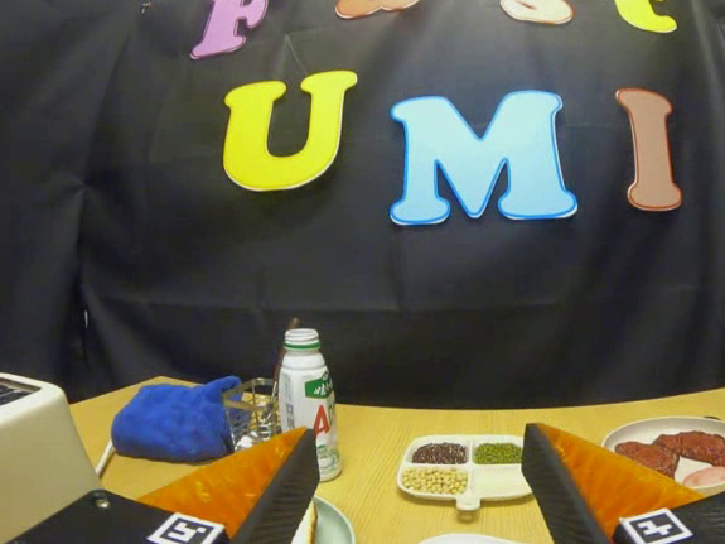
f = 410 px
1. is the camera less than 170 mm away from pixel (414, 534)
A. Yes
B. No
B. No
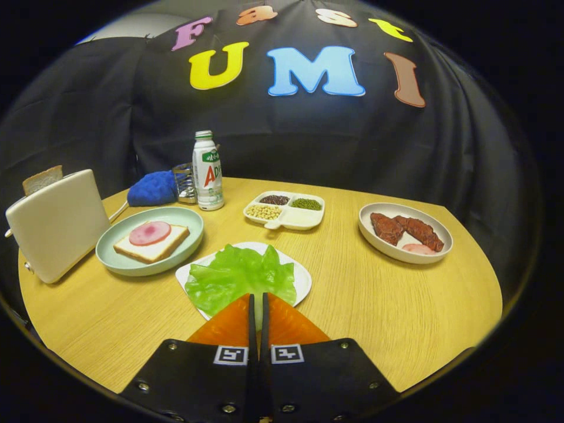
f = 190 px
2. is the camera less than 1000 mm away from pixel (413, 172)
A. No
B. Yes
B. Yes
